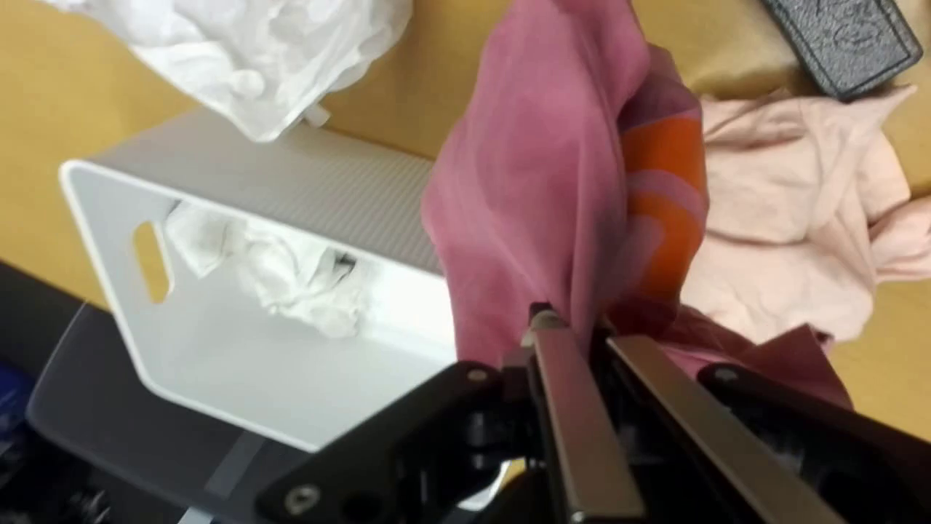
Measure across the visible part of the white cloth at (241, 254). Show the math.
Actual span ≈ 20.3 cm
Edge pixels: (165, 224), (364, 303)
Span in pixels = √((364 − 165)² + (303 − 224)²) = 214 px
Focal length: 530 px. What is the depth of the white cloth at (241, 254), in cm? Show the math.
Distance = focal length × actual span / span in pixels = 530 × 20.3 / 214 = 50.3 cm
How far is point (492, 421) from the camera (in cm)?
11.8
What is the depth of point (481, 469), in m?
0.121
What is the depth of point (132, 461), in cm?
80.9
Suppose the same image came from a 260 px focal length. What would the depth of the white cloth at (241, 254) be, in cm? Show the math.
Distance = focal length × actual span / span in pixels = 260 × 20.3 / 214 = 24.7 cm
